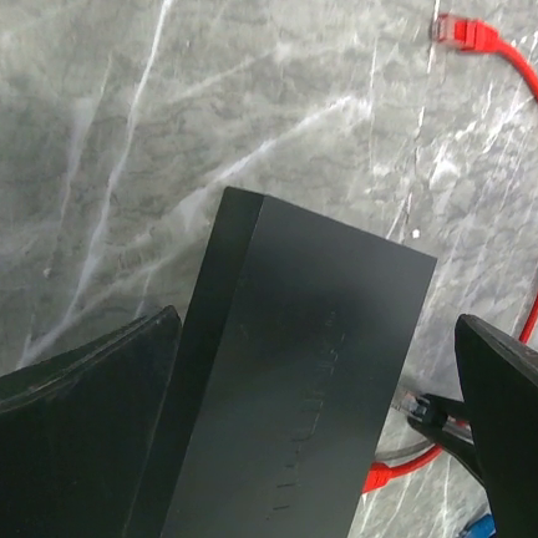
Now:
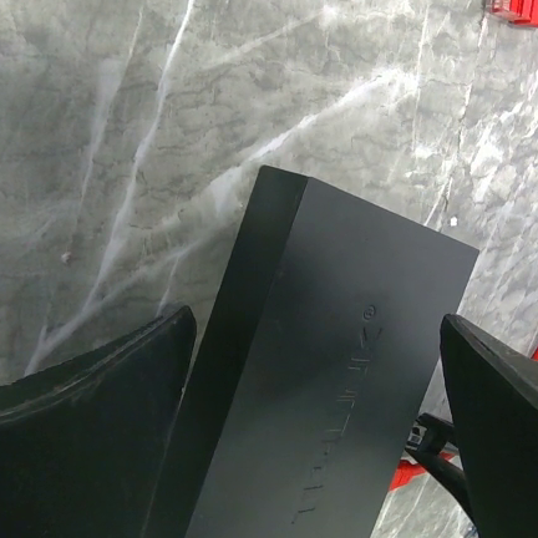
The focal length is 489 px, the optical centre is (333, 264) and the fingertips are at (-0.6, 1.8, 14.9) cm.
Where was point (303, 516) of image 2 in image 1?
[278, 513]
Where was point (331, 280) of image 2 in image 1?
[292, 289]
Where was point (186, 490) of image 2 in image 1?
[162, 487]
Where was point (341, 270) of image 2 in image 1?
[302, 280]
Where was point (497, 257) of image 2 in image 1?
[462, 266]
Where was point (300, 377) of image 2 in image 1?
[267, 379]
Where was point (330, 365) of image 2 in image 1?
[297, 367]
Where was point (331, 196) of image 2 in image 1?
[288, 213]
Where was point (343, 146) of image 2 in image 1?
[302, 167]
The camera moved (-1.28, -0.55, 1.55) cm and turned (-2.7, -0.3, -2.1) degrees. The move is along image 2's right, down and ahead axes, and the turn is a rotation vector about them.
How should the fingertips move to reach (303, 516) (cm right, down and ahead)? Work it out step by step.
In image 1: (278, 513)
Lens distortion: small
Corrected for the turn = (278, 513) rotated by (2.7, 0.3, 2.1) degrees = (273, 482)
Parallax in y = 482 - 516 = -34 px
Pixels from centre = 482 - 264 = 218 px
Depth = (focal length * move down - pixels from centre * move ahead) / parallax = (489 * (-0.55) - 218 * 1.55) / (-34) = (-268.95 - 337.9) / (-34) = -606.85 / (-34) = 17.8 cm
Right of the camera = (x - centre x) * depth / focal length = (303 - 333) * 17.8 / 489 = -1.1 cm
Down from the camera = (y - centre y) * depth / focal length = (516 - 264) * 17.8 / 489 = 9.2 cm
From the fingertips = (right, down, depth) - fingertips = (-1.1, 9.2, 17.8) - (-0.6, 1.8, 14.9) = (-0.5, 7.4, 2.9) cm
Between the fingers? no
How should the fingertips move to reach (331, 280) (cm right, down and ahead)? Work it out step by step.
In image 1: (292, 289)
Lens distortion: small
Corrected for the turn = (292, 289) rotated by (2.7, 0.3, 2.1) degrees = (294, 264)
Parallax in x = 294 - 331 = -37 px
Pixels from centre = 294 - 333 = -39 px
Depth = (focal length * move right - pixels from centre * move ahead) / parallax = (489 * (-1.28) - (-39) * 1.55) / (-37) = (-625.92 - (-60.45)) / (-37) = -565.47 / (-37) = 15.3 cm
Right of the camera = (x - centre x) * depth / focal length = (331 - 333) * 15.3 / 489 = -0.1 cm
Down from the camera = (y - centre y) * depth / focal length = (280 - 264) * 15.3 / 489 = 0.5 cm
From the fingertips = (right, down, depth) - fingertips = (-0.1, 0.5, 15.3) - (-0.6, 1.8, 14.9) = (0.5, -1.3, 0.4) cm
Between the fingers? maybe
